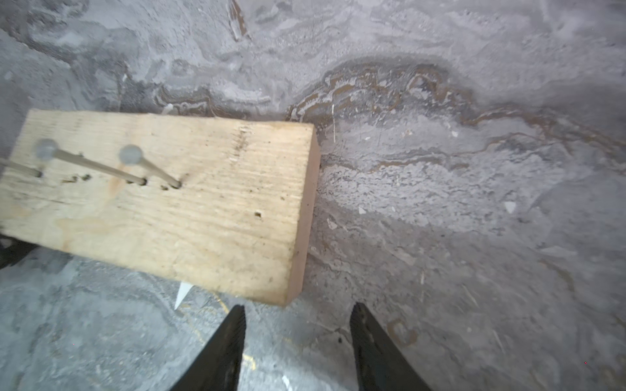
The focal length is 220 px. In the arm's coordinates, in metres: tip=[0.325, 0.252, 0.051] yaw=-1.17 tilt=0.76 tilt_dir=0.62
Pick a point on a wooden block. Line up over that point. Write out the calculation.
Wooden block: pixel (220, 234)
Spot straight below the gripper: (313, 302)
Gap right in the image ≈ -0.038 m
Gap up in the image ≈ 0.033 m
Image right, in the arm's axes = (cos(yaw), sin(yaw)) = (cos(-1.17), sin(-1.17)) = (0.390, -0.921)
Image up, in the arm's axes = (-sin(yaw), cos(yaw)) = (0.921, 0.390)
Move = gap right × image right + gap up × image up = -0.038 × (0.390, -0.921) + 0.033 × (0.921, 0.390) = (0.016, 0.048) m
New position = tip + move = (0.325, 0.252) + (0.016, 0.048) = (0.341, 0.300) m
Length of the move = √(0.016² + 0.048²) = 0.051 m
Lined up before moving (within 0.02 m)? 0.051 ≥ 0.02, so no
